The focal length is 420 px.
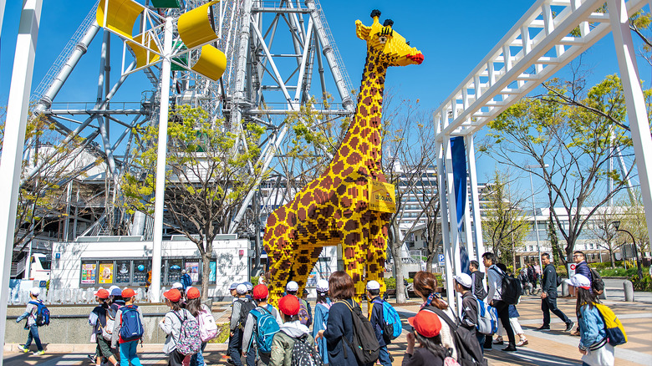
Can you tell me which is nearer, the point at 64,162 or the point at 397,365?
the point at 397,365

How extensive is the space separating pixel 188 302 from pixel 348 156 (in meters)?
3.88

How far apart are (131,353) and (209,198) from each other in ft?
41.0

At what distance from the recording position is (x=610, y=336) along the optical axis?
14.6 ft

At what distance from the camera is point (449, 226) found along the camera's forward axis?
9320 mm

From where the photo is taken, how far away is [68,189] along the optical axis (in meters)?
32.1

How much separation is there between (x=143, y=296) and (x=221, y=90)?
1349cm

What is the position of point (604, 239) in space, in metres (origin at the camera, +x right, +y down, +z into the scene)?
(25.99, 5.26, 39.28)

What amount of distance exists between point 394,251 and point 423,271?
14.8m

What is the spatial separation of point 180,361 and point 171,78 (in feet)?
93.0

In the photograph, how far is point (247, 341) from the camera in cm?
562

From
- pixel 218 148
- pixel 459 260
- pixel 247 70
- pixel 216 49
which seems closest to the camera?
pixel 459 260

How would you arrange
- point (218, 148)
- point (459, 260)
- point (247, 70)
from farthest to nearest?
point (247, 70), point (218, 148), point (459, 260)

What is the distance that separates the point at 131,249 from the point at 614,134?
882 inches

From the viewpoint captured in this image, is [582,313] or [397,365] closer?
[582,313]

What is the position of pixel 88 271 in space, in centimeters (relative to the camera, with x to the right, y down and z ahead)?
(-1221, 457, 2164)

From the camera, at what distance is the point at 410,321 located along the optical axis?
12.5 ft

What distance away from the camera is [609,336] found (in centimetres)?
445

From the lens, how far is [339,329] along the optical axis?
4.30 m

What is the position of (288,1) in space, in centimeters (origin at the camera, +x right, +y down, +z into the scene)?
(-268, -1309, 3034)

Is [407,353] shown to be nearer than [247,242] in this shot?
Yes

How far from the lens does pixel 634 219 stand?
3503 cm

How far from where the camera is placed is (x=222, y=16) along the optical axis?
27.3 metres
